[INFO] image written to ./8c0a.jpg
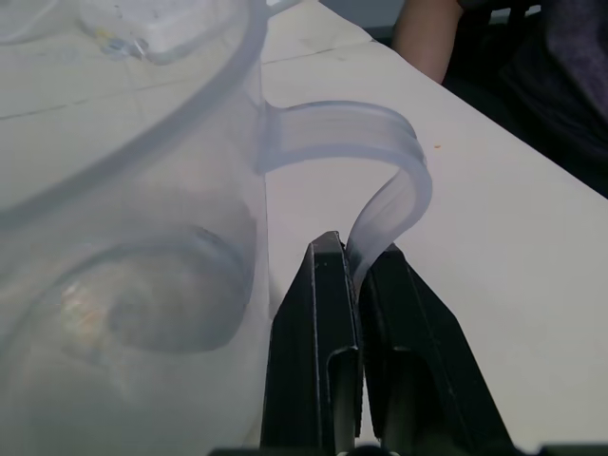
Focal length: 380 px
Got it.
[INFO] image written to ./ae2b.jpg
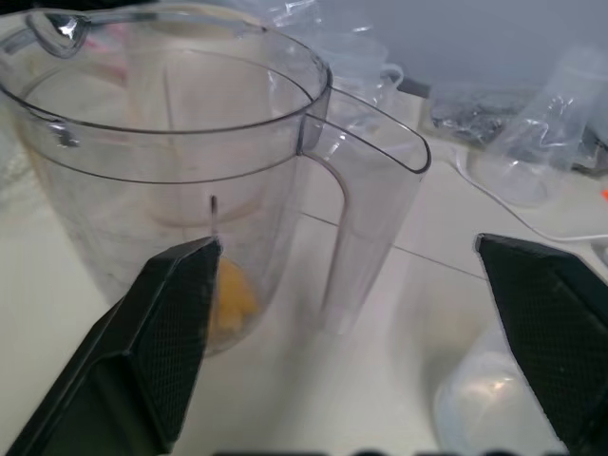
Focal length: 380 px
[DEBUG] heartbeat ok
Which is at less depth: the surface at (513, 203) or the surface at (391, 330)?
the surface at (391, 330)
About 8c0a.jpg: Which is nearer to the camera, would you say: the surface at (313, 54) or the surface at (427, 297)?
the surface at (427, 297)
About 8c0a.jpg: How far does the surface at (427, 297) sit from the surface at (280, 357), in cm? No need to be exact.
approximately 3 centimetres
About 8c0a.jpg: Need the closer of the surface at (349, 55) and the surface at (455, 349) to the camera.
the surface at (455, 349)
